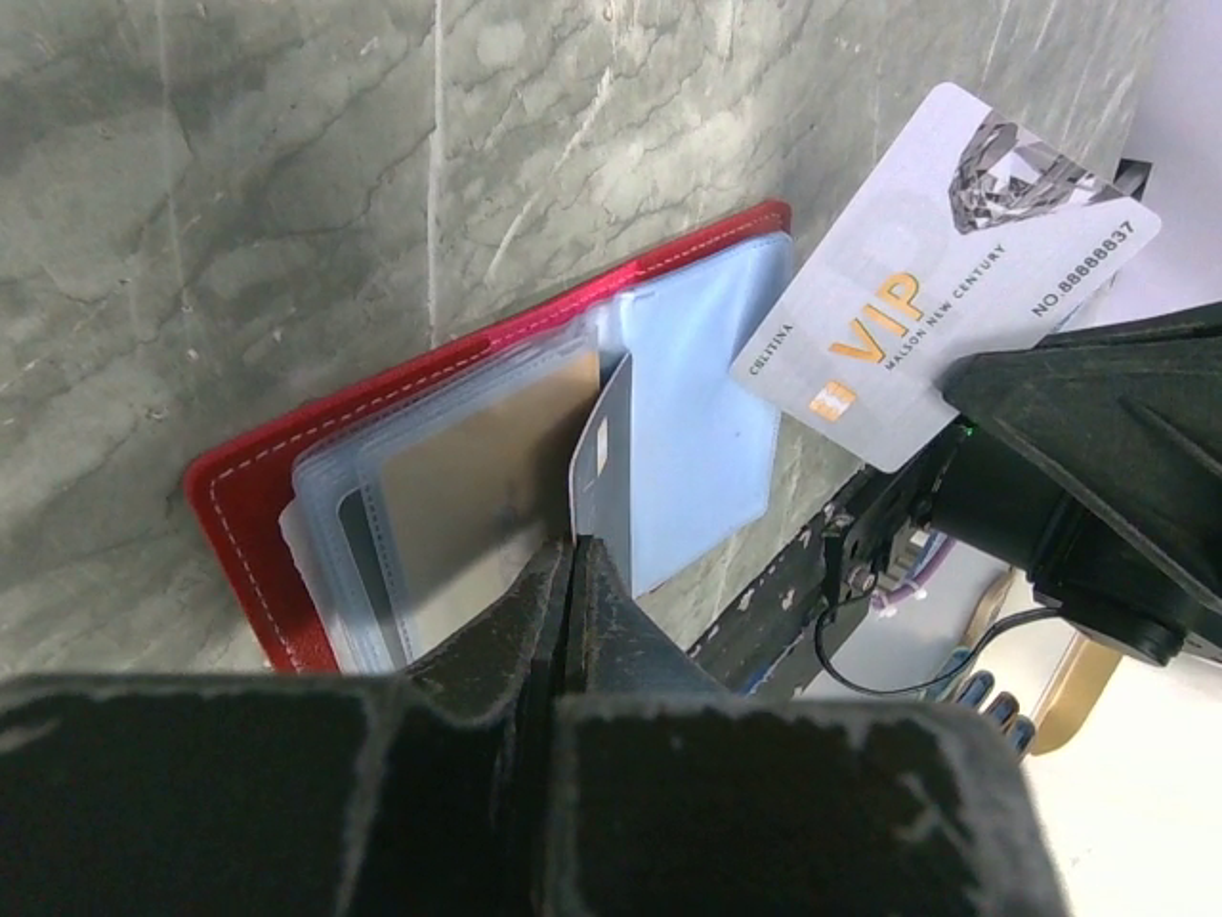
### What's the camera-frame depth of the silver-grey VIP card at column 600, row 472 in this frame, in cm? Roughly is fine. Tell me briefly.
It's about 17 centimetres away.

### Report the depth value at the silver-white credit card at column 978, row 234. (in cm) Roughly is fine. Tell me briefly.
16 centimetres from the camera.

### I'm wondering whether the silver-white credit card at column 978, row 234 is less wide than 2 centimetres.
no

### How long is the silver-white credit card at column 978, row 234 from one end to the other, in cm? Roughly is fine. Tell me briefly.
Around 8 centimetres long.

